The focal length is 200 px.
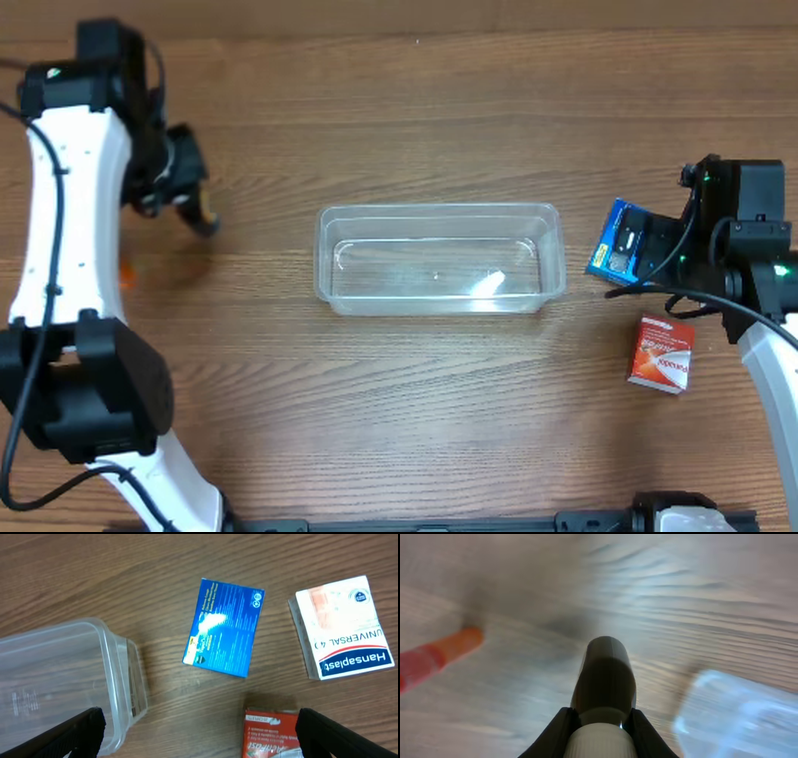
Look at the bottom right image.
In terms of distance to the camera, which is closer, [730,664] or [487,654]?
[487,654]

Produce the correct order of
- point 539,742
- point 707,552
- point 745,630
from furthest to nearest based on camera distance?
1. point 745,630
2. point 707,552
3. point 539,742

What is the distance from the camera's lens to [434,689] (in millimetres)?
264

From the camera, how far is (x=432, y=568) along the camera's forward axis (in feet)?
0.730

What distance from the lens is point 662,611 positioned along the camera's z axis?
0.252 m

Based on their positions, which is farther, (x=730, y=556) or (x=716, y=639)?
(x=716, y=639)

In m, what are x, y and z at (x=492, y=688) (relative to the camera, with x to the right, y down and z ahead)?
(-0.143, 0.055, 0.268)

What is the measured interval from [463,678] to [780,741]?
48.7 cm

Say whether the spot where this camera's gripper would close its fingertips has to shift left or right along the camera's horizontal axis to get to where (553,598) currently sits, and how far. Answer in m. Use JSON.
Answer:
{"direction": "left", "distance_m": 0.055}

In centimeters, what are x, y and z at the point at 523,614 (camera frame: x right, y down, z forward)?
(-9.3, -3.9, 24.3)

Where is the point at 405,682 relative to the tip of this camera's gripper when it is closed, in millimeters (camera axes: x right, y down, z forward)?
(-134, -8, 44)

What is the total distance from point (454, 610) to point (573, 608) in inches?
5.53

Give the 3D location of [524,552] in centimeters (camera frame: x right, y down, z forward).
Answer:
(-8.5, -10.6, 22.3)

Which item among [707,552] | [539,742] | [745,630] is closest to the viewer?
[539,742]

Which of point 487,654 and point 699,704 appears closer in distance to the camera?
point 487,654

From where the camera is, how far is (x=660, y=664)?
272 millimetres

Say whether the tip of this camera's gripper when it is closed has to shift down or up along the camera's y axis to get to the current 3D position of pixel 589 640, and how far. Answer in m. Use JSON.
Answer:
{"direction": "up", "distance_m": 0.042}

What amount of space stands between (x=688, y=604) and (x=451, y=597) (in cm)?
28.4

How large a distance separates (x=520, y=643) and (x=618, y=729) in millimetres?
211

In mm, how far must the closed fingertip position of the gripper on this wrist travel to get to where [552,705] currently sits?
203

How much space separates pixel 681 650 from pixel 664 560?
116 millimetres

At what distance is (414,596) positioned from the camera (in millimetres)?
230

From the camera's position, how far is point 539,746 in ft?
0.194

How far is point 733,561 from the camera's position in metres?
0.239

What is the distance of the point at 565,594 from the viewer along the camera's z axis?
0.239 meters

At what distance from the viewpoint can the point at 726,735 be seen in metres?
0.314

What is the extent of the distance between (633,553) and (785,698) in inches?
12.21
